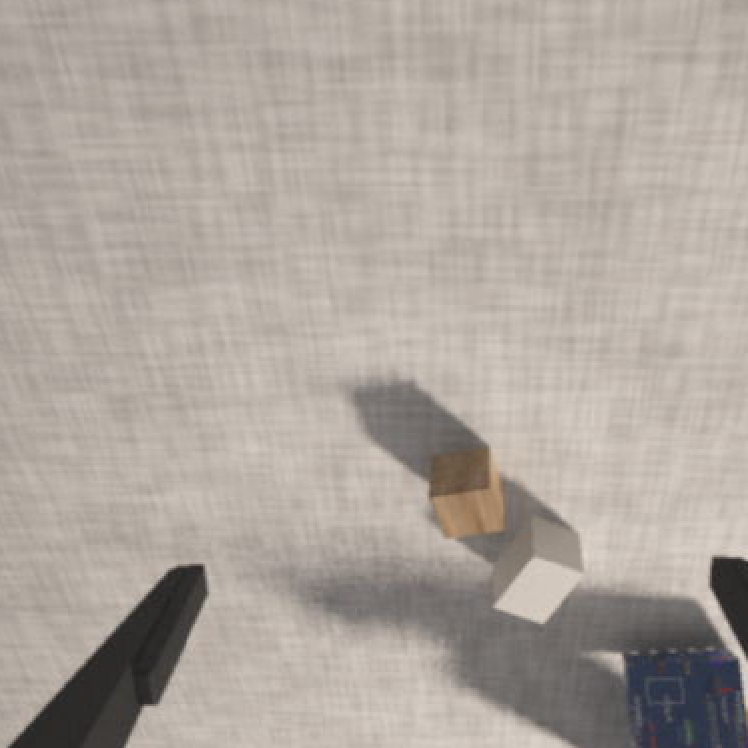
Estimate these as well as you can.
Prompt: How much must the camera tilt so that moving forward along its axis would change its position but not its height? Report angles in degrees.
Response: 54

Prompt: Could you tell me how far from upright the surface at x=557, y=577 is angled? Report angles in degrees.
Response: 89

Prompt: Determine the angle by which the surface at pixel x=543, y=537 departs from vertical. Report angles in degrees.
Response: 0

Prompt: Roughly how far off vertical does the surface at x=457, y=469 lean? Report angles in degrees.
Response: 0

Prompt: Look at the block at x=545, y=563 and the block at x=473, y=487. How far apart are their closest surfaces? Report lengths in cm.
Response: 2.5

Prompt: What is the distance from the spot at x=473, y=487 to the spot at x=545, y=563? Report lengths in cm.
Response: 6.4

